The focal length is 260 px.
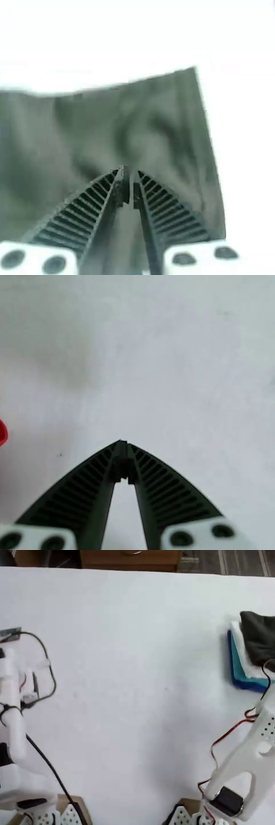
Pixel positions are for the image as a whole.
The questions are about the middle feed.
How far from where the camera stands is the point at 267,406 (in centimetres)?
16.1

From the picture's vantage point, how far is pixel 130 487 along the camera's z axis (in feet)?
0.61

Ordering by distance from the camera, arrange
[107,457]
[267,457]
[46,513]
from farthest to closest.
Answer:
[267,457] > [107,457] > [46,513]

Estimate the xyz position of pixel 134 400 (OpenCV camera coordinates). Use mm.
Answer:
(-2, -8, 159)

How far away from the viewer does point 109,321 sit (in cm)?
14.2

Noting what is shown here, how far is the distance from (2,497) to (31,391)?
0.09m

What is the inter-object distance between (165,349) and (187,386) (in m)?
0.03

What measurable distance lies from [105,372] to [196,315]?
6.0 centimetres

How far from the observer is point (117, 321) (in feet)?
0.46

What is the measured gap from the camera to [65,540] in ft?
0.23

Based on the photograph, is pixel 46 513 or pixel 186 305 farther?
pixel 186 305

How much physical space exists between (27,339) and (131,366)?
60 millimetres

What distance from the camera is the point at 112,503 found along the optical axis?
7.56 inches

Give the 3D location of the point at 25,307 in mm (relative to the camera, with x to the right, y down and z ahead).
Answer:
(-60, -56, 139)

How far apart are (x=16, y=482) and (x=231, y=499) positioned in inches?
6.08

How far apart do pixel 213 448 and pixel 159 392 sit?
54mm

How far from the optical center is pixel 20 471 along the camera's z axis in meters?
0.18

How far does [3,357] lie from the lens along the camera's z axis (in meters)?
0.15

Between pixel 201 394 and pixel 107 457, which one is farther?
pixel 201 394

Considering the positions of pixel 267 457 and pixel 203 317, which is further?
pixel 267 457

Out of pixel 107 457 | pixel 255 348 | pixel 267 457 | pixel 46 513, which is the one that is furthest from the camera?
pixel 267 457

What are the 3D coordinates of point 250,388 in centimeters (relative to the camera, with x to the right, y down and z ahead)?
(6.8, -1.5, 15.6)

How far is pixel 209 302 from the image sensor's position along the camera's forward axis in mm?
137
